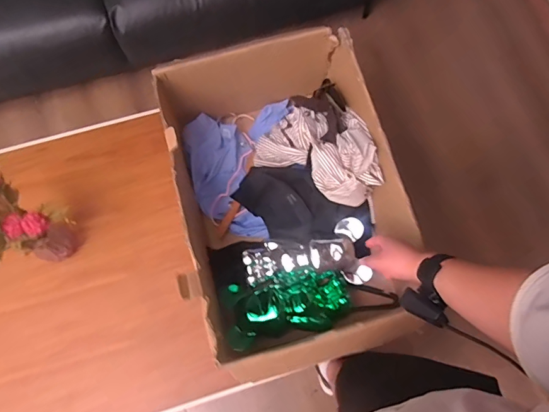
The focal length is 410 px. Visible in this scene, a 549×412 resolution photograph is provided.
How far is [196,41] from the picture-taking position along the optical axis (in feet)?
5.472

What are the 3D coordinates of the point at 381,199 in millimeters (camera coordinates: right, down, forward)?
(232, -15, 882)

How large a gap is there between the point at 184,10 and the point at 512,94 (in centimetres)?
136.4

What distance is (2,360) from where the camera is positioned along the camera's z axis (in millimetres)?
940

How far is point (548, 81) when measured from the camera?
1.682m

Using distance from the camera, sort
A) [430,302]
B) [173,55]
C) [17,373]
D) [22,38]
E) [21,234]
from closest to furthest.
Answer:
[430,302], [21,234], [17,373], [22,38], [173,55]

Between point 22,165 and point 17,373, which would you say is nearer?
point 17,373

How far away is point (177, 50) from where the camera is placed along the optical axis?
171.9cm

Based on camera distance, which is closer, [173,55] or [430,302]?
[430,302]

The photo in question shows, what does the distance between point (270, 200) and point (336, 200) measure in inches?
6.24

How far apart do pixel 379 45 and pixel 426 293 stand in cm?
147.3

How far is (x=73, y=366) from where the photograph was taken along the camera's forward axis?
37.62 inches

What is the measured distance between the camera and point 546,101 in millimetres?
1674

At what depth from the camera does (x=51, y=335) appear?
96.8cm

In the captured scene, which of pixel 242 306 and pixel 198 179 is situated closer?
pixel 242 306

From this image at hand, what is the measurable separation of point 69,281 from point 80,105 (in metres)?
0.912

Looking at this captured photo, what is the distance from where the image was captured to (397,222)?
0.814m

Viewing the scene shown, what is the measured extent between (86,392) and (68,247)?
33.6 cm

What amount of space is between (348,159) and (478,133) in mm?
1109

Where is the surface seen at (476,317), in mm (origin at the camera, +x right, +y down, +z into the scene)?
(251, 138, 499)

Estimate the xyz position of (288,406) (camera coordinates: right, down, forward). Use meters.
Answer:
(0.048, 0.662, 1.340)

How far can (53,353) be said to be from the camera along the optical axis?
0.961 metres

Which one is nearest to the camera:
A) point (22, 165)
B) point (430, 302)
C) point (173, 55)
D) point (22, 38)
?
point (430, 302)
